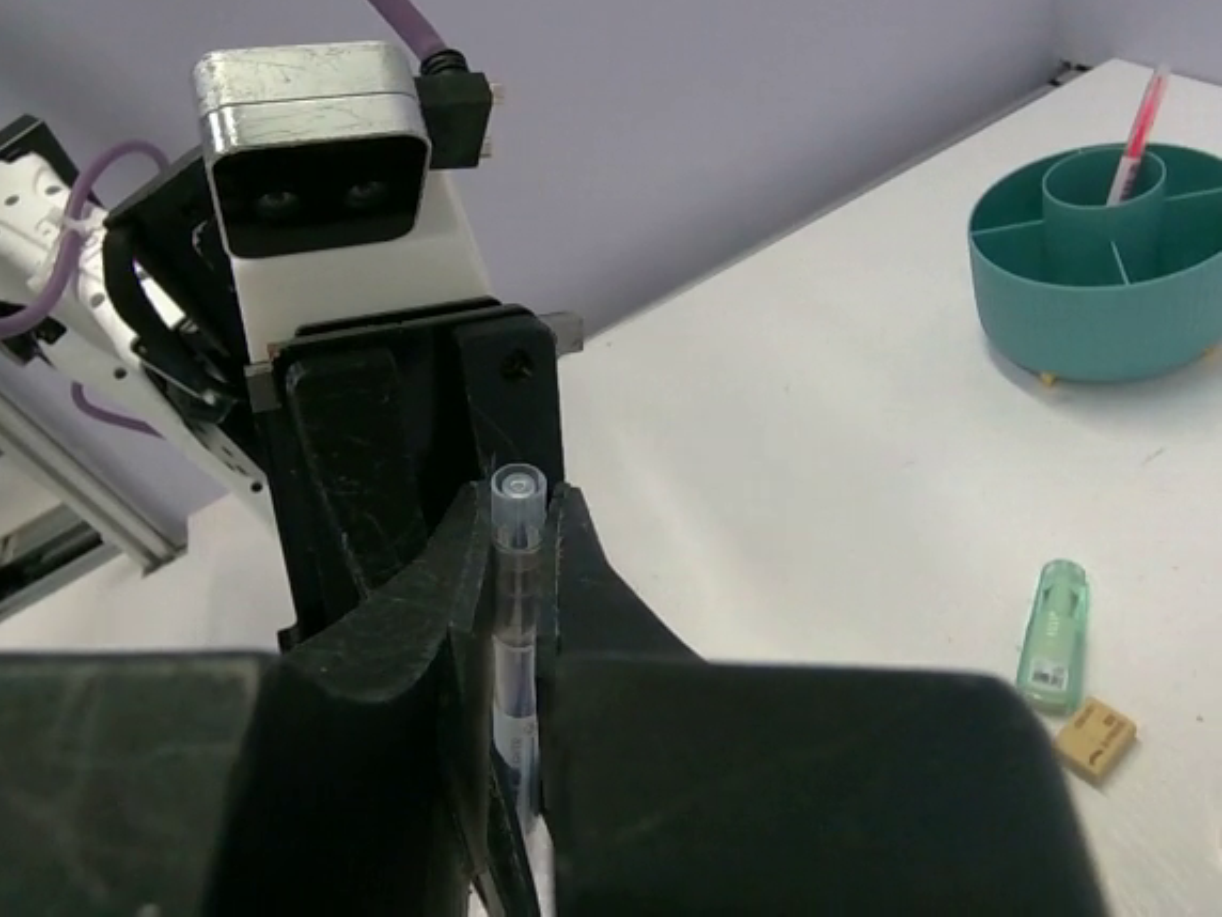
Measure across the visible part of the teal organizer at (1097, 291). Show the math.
Actual span ≈ 14.5 cm
Opposite edges: (1094, 148), (1094, 381)
Span in pixels = 381 - 148 = 233 px
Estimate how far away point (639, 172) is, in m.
0.771
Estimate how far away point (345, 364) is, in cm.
17.3
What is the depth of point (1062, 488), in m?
0.492
